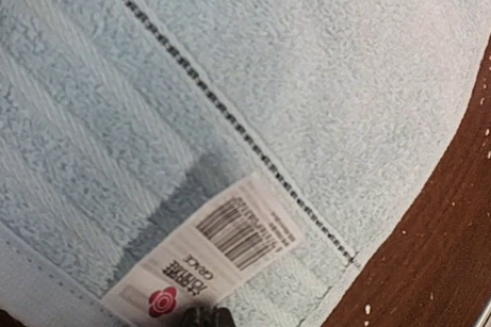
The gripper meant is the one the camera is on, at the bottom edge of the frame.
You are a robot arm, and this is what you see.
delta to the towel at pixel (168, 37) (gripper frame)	Left by 1.0 cm, up by 7.4 cm, forward by 2.8 cm.
